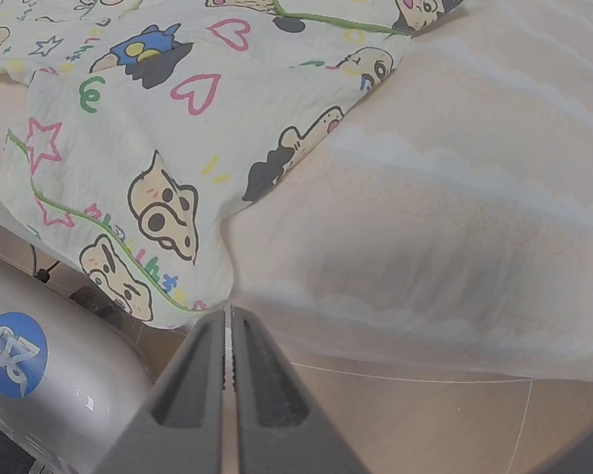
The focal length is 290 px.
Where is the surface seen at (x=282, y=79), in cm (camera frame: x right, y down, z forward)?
(-0.4, -7.4, 12.7)

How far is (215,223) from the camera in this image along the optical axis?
119mm

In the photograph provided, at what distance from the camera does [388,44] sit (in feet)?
0.488

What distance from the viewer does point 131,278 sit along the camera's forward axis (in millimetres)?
126

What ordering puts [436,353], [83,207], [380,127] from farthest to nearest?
1. [436,353]
2. [380,127]
3. [83,207]

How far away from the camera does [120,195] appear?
115mm

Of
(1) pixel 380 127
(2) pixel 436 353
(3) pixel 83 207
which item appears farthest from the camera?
(2) pixel 436 353

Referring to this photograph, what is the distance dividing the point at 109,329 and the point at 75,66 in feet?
0.922

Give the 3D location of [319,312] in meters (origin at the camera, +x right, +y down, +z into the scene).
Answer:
(0.011, 0.034, 0.138)

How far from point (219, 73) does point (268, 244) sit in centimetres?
8.3

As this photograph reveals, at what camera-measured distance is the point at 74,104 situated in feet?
0.354

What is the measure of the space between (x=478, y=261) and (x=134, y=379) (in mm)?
312

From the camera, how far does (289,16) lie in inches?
5.39

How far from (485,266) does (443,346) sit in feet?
0.151

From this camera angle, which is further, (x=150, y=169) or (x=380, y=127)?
(x=380, y=127)

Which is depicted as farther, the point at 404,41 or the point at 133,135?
the point at 404,41

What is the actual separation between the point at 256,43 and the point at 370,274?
0.401 feet

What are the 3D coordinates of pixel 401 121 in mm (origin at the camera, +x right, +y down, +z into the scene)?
(54, -54, 140)

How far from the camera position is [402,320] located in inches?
5.53

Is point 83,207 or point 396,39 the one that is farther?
point 396,39

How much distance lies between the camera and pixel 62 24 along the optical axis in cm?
12.3

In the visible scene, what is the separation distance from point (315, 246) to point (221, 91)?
0.268 feet

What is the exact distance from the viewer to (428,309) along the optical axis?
138mm
